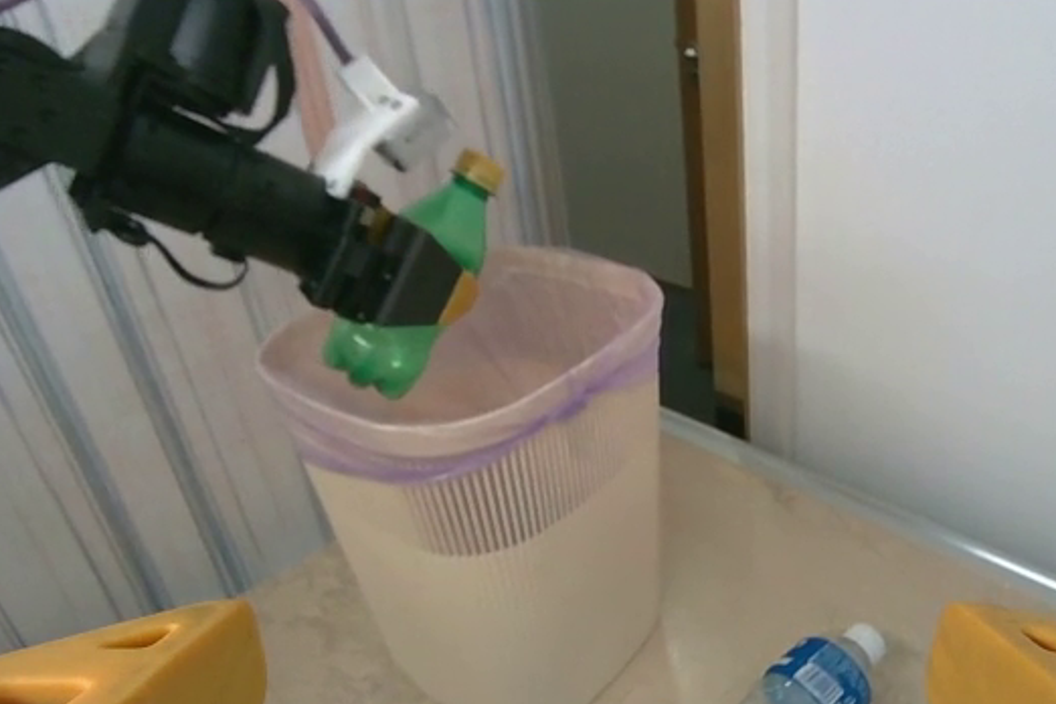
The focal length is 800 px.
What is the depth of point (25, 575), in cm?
70.4
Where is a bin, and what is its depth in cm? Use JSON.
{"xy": [492, 498], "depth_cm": 47.4}
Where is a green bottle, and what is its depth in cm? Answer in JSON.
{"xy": [383, 359], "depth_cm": 47.2}
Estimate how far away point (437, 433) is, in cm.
44.0
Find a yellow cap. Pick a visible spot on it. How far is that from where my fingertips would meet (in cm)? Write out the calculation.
Where the fingertips would meet: at (593, 640), depth ≈ 9.4 cm
Yellow cap: at (474, 164), depth ≈ 48.7 cm
Forward = object depth - fingertip depth = 48.7 - 9.4 = 39.3 cm
Right of the fingertips ≈ -7.0 cm
Down from the fingertips ≈ -14.9 cm
Distance = √(forward² + right² + down²) = √(39.3² + (-7.0)² + (-14.9)²) = 42.6 cm
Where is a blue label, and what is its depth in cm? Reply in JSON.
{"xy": [820, 666], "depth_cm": 55.0}
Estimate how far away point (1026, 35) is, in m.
0.592
